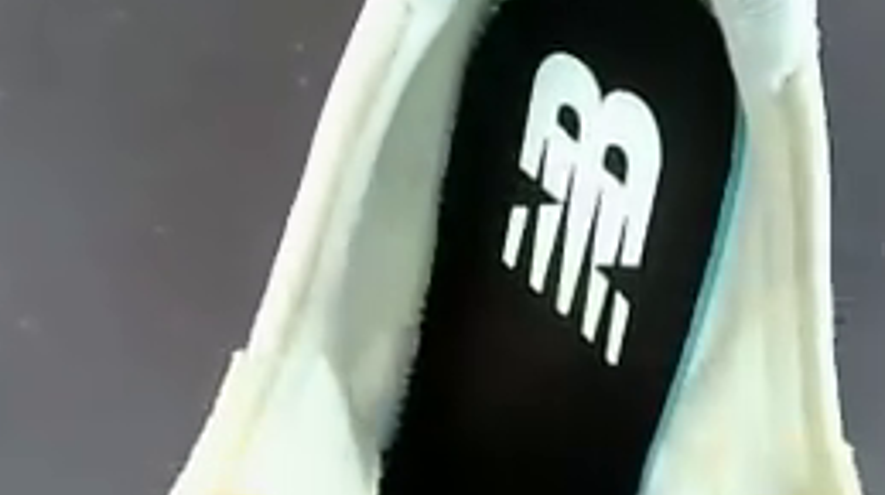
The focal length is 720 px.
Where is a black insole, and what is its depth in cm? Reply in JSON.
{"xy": [599, 90], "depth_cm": 13.5}
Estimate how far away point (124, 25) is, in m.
0.179
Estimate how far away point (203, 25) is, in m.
0.179
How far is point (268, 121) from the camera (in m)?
0.182
